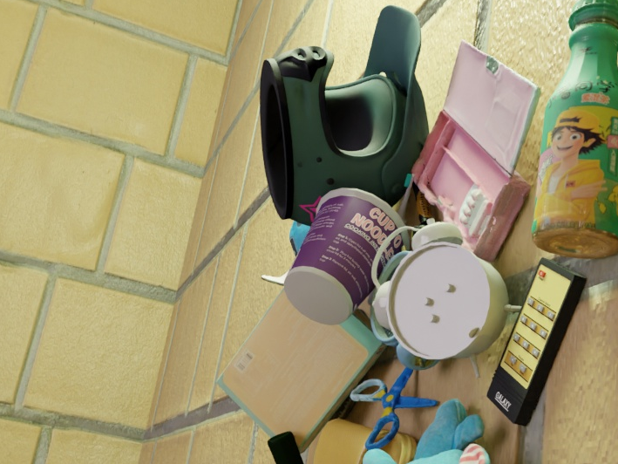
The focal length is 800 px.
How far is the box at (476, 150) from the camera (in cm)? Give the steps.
Opposite edges: (530, 80), (467, 247)
Real span ≈ 18.7 cm
Apparent span = √((530 - 467)² + (247 - 80)²) = 178 px
Depth = focal length · real span / apparent span = 800 · 18.7 / 178 = 84.0 cm
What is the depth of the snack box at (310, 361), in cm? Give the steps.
Opposite edges: (357, 315), (268, 436)
Real span ≈ 18.6 cm
Apparent span = √((357 - 268)² + (436 - 315)²) = 150 px
Depth = focal length · real span / apparent span = 800 · 18.6 / 150 = 99.2 cm
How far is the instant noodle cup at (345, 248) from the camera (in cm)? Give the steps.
Opposite edges: (383, 200), (295, 308)
Real span ≈ 16.0 cm
Apparent span = √((383 - 295)² + (308 - 200)²) = 139 px
Depth = focal length · real span / apparent span = 800 · 16.0 / 139 = 92.1 cm
